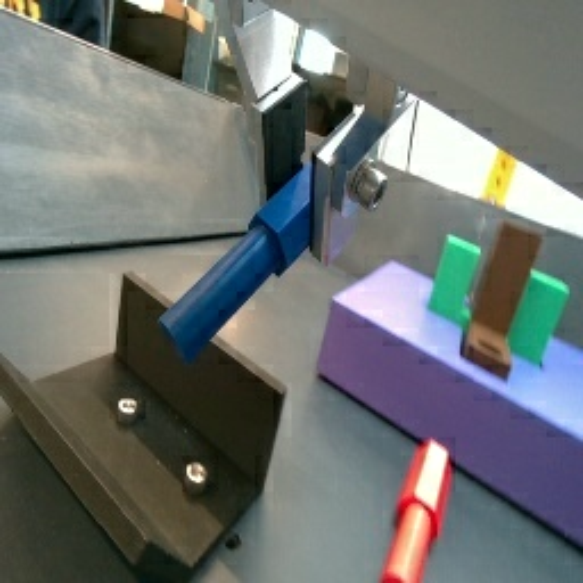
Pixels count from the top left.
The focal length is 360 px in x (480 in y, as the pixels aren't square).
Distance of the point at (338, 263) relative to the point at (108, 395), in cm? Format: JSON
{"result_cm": 44.4}
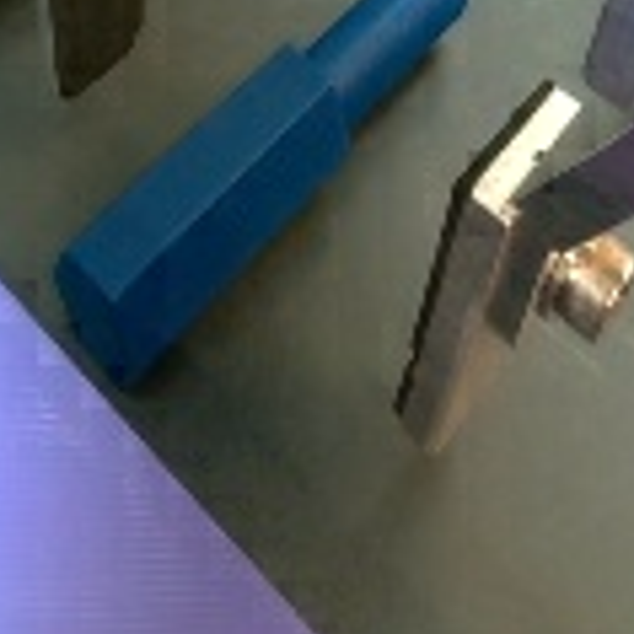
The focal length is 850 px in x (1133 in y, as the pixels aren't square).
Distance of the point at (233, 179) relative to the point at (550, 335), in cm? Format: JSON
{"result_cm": 6.3}
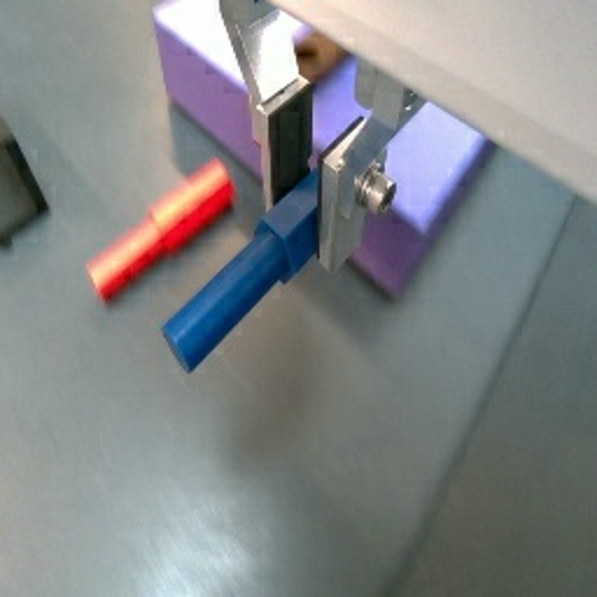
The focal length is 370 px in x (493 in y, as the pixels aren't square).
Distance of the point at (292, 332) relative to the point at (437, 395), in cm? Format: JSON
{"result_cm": 8.9}
